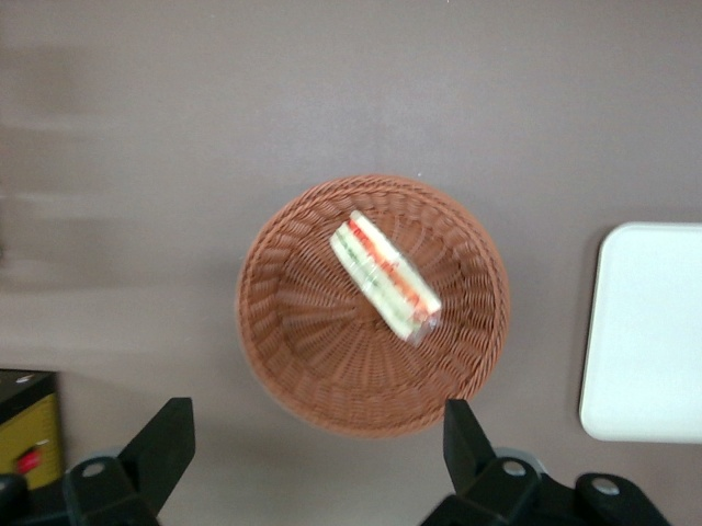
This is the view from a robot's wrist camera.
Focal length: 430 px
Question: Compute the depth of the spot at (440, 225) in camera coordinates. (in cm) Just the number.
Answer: 45.9

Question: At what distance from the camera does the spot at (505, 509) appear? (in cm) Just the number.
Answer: 8.8

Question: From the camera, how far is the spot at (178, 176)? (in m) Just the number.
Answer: 0.490

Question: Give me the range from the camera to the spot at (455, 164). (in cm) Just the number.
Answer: 47.9

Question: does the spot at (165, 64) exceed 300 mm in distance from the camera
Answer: Yep.

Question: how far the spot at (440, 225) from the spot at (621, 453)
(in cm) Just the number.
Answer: 38.1

